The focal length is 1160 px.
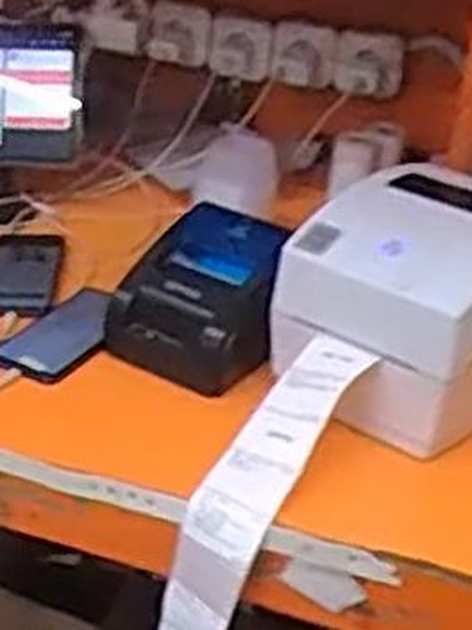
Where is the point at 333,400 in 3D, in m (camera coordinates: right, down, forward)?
(0.074, 0.066, 0.900)

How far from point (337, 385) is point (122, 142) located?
586 mm

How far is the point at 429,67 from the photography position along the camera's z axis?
1.440 metres

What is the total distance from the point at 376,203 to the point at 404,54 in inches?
21.50

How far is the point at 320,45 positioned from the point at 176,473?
25.35 inches

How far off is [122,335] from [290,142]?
1.571 ft

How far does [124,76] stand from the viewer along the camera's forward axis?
4.524ft

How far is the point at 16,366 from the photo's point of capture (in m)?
1.018

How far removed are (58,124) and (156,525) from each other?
0.587 m

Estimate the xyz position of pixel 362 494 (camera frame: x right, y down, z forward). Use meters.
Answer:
(0.101, 0.145, 0.938)

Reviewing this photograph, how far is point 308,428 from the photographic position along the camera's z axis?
893 mm

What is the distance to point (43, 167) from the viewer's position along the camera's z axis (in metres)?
1.318

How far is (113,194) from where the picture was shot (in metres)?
1.359

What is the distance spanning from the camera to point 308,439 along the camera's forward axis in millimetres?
892

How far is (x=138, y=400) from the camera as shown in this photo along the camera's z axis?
3.345 feet

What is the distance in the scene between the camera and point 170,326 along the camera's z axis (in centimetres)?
100.5

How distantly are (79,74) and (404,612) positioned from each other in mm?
753

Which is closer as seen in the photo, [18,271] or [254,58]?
[18,271]

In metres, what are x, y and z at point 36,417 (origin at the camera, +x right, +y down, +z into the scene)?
(-0.177, 0.091, 1.012)
